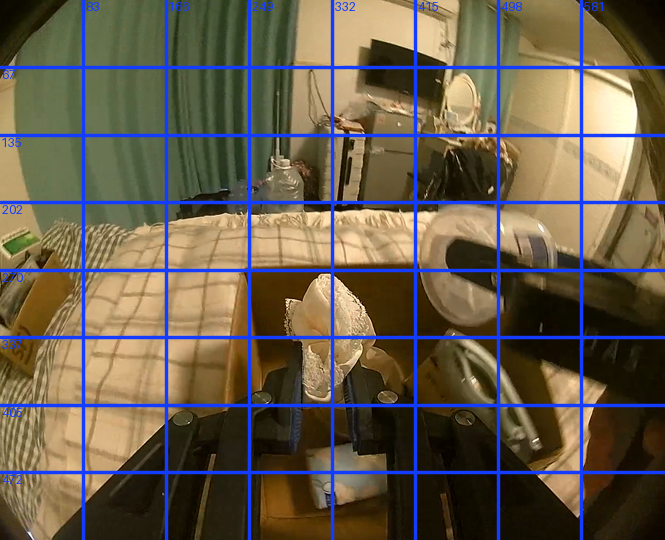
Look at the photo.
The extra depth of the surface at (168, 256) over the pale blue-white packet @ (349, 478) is 6.7 inches.
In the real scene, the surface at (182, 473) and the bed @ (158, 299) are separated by 10.7 inches, point to point.
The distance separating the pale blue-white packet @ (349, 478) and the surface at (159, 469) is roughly 6.2 inches.
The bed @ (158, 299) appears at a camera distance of 9.8 inches.
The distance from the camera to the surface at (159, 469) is 1.5 inches.
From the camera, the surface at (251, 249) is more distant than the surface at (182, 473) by 11.7 inches.
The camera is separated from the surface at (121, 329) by 7.9 inches.
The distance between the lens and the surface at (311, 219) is 22.0 inches.
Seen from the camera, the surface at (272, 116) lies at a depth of 68.9 inches.
